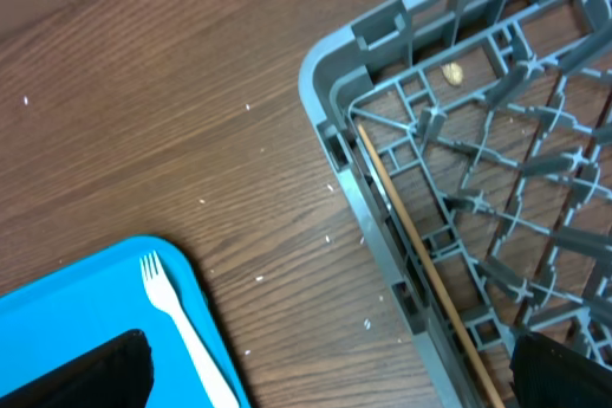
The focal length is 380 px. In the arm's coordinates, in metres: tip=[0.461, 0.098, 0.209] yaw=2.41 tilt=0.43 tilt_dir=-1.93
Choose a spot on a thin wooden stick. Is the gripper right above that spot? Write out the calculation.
Thin wooden stick: pixel (428, 265)
Where the gripper would land: (377, 246)
Gap right in the image ≈ 0.038 m
Gap up in the image ≈ -0.011 m
Image right, in the arm's axes = (cos(yaw), sin(yaw)) = (cos(2.41), sin(2.41)) = (-0.744, 0.668)
Image up, in the arm's axes = (-sin(yaw), cos(yaw)) = (-0.668, -0.744)
Move = gap right * image right + gap up * image up = 0.038 * (-0.744, 0.668) + (-0.011) * (-0.668, -0.744) = (-0.021, 0.034) m
Goal = tip + move = (0.461, 0.098) + (-0.021, 0.034) = (0.440, 0.132) m
Distance to move = sqrt((-0.021)^2 + 0.034^2) = 0.040 m
Lined up (within 0.02 m)? 0.040 >= 0.02, so no
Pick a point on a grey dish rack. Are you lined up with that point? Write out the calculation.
Grey dish rack: pixel (376, 53)
Where the gripper would land: (377, 246)
Gap right in the image ≈ 0.003 m
Gap up in the image ≈ 0.126 m
Image right, in the arm's axes = (cos(yaw), sin(yaw)) = (cos(2.41), sin(2.41)) = (-0.744, 0.668)
Image up, in the arm's axes = (-sin(yaw), cos(yaw)) = (-0.668, -0.744)
Move = gap right * image right + gap up * image up = 0.003 * (-0.744, 0.668) + 0.126 * (-0.668, -0.744) = (-0.086, -0.092) m
Goal = tip + move = (0.461, 0.098) + (-0.086, -0.092) = (0.375, 0.006) m
Distance to move = sqrt((-0.086)^2 + (-0.092)^2) = 0.126 m
Lined up (within 0.02 m)? 0.126 >= 0.02, so no
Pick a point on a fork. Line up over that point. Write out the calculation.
Fork: pixel (161, 291)
Where the gripper would land: (377, 246)
Gap right in the image ≈ -0.186 m
Gap up in the image ≈ -0.043 m
Image right, in the arm's axes = (cos(yaw), sin(yaw)) = (cos(2.41), sin(2.41)) = (-0.744, 0.668)
Image up, in the arm's axes = (-sin(yaw), cos(yaw)) = (-0.668, -0.744)
Move = gap right * image right + gap up * image up = -0.186 * (-0.744, 0.668) + (-0.043) * (-0.668, -0.744) = (0.167, -0.092) m
Goal = tip + move = (0.461, 0.098) + (0.167, -0.092) = (0.628, 0.006) m
Distance to move = sqrt(0.167^2 + (-0.092)^2) = 0.191 m
Already lined up (within 0.02 m)? 0.191 >= 0.02, so no
